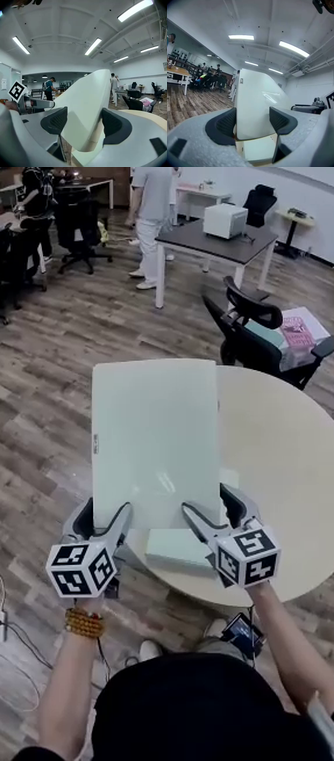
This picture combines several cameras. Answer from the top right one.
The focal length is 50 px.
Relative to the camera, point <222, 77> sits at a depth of 2.9 m.
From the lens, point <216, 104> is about 1.7 m away.
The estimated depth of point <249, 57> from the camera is 4.0 m.
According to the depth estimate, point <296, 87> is 2.9 m from the camera.
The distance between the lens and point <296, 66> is 2.4 m.
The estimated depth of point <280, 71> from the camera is 4.1 m.
